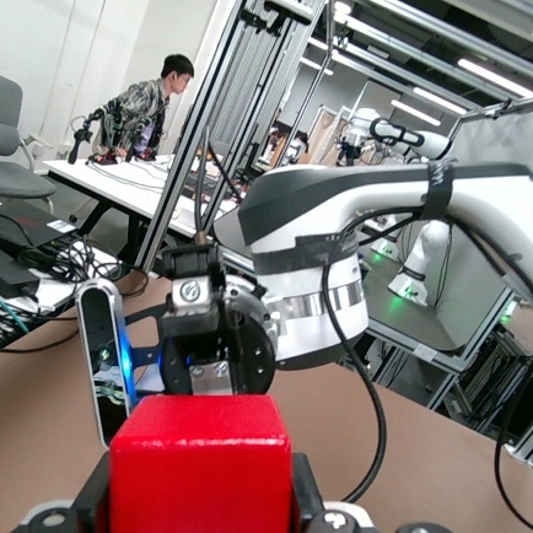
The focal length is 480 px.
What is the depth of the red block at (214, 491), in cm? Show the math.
Real size ≈ 4.9 cm
Endpoints: (109, 491), (291, 491)
Size in the image = 291 - 109 = 182 px
Distance = focal length · real size / size in the image = 480 · 4.9 / 182 = 12.9 cm
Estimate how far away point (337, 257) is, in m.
0.387
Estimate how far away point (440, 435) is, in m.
1.223
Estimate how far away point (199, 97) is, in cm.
122.0
